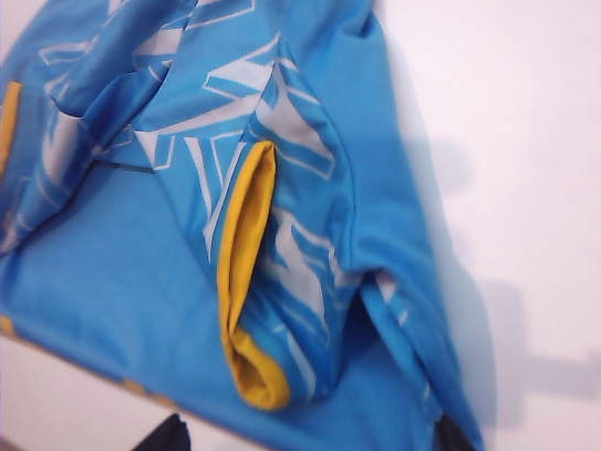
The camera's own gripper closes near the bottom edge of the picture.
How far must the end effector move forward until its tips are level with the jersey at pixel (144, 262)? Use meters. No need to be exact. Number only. 0.20
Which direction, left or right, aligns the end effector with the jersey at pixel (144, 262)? left
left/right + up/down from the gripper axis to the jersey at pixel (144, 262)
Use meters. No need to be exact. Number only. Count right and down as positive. -0.13, 0.10
